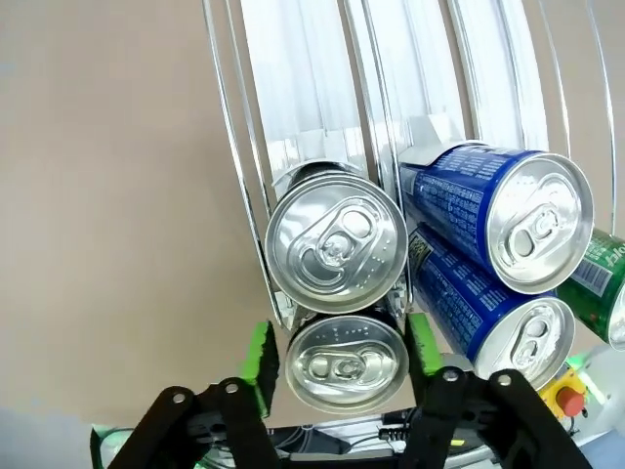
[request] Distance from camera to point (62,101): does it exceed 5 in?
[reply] Yes.
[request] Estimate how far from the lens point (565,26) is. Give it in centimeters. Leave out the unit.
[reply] 20.6
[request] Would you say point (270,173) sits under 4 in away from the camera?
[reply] No.
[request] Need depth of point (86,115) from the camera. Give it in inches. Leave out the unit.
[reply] 9.0
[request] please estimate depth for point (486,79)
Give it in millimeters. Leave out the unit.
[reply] 217
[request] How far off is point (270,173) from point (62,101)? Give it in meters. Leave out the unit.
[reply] 0.190
